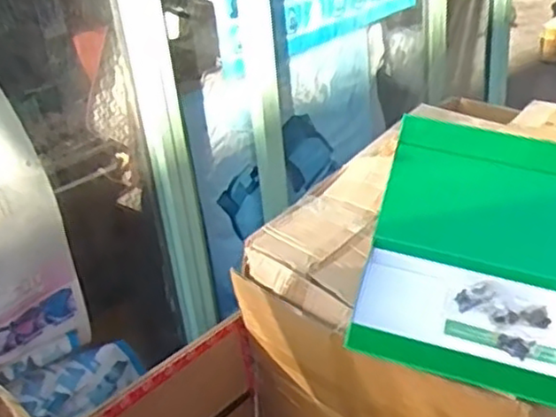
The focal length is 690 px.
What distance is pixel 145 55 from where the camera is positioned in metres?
1.308

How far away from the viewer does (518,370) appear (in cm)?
91.5

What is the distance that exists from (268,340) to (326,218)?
221 mm

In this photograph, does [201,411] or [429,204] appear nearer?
[429,204]

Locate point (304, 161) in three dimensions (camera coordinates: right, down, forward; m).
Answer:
(0.062, -0.114, 1.697)

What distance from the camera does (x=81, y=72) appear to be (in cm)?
131.0

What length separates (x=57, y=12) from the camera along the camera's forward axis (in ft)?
4.246

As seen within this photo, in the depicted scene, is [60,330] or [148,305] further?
[148,305]

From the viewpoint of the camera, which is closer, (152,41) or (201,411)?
(201,411)

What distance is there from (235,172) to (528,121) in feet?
2.014

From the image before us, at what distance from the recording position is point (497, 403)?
908 millimetres

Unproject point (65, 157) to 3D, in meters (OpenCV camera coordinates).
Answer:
(-0.401, -0.097, 1.279)

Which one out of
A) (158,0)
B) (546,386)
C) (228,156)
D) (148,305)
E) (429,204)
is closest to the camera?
(546,386)

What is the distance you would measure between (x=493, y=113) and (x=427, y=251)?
0.647 meters

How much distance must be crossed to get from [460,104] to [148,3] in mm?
731

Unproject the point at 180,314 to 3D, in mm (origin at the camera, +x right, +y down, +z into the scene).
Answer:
(-218, 237, 1535)

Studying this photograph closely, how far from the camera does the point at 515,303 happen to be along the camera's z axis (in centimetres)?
98.4

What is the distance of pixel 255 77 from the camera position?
1504mm

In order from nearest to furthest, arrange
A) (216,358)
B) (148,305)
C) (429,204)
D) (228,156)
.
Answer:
(429,204) → (216,358) → (228,156) → (148,305)

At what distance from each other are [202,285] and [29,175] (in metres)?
0.527

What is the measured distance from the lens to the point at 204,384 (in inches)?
46.58

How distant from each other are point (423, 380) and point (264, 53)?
0.825 m

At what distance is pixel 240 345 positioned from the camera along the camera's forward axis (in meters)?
1.217
